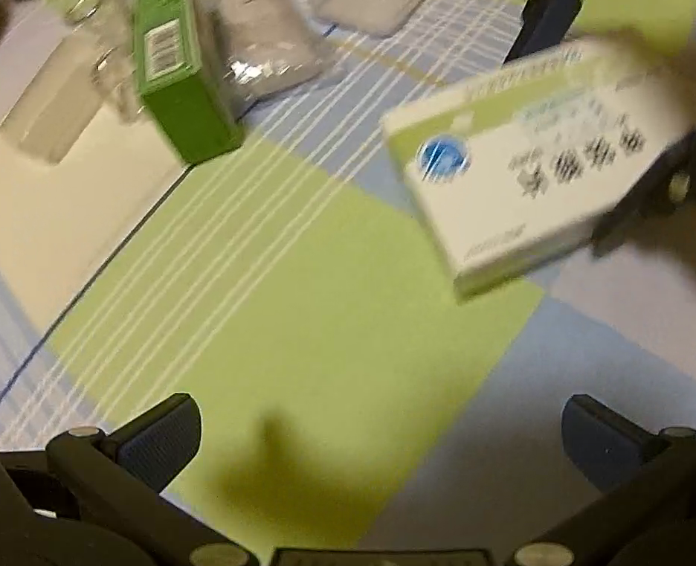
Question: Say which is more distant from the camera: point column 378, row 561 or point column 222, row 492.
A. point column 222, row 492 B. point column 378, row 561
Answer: A.

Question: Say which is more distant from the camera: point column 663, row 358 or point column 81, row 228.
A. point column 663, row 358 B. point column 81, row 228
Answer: B.

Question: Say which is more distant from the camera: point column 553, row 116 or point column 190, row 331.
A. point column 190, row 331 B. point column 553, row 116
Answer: A.

